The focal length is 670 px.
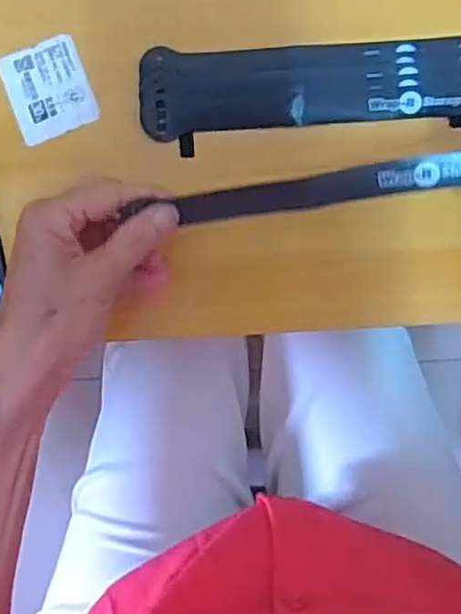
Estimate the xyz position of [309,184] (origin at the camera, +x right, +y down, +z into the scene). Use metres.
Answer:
(0.041, -0.064, 0.344)

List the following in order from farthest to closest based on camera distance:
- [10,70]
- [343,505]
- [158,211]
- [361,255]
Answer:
[343,505], [361,255], [10,70], [158,211]

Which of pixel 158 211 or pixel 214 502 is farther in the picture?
pixel 214 502

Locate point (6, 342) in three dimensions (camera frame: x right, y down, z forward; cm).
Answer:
(-9.7, 1.5, 29.2)

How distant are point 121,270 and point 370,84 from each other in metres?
0.189

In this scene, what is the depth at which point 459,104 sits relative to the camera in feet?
1.267

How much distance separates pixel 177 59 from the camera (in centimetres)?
38.4

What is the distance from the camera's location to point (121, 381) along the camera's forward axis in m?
0.503

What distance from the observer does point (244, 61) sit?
1.281 feet

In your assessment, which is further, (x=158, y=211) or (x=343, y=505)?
(x=343, y=505)

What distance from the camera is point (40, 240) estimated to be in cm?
30.6

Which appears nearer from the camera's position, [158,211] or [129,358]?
[158,211]

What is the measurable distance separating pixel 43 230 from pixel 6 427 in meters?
0.088

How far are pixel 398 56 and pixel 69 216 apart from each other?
0.219 metres

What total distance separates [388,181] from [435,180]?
23 mm

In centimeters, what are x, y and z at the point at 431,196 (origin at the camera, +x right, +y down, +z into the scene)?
(11.9, -6.7, 40.0)

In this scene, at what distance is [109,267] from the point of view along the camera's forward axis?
1.033ft

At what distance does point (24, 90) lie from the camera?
1.265 feet

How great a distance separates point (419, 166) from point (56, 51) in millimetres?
224

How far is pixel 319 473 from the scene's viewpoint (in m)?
0.494

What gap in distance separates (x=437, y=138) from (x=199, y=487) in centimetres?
29.1

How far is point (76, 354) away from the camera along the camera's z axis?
0.306 meters

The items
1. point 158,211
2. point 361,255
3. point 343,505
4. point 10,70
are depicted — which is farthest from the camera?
point 343,505
